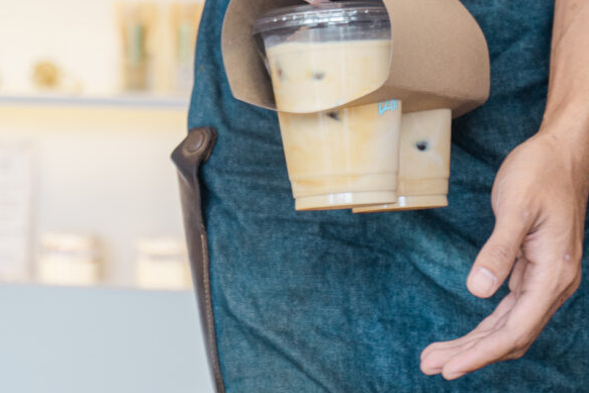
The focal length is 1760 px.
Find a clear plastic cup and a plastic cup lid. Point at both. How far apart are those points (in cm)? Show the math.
Clear plastic cup: pixel (323, 94), depth ≈ 121.2 cm
Plastic cup lid: pixel (322, 15), depth ≈ 120.9 cm
Difference in the image plane ≈ 5.4 cm
Depth difference = 121.2 − 120.9 = 0.3 cm
Distance = √(difference in the image plane² + depth difference²) = √(5.4² + 0.3²) = 5.4 cm
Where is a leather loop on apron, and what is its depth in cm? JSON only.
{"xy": [199, 237], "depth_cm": 145.4}
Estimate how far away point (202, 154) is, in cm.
145.1
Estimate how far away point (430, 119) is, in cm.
127.5
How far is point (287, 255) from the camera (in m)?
1.421
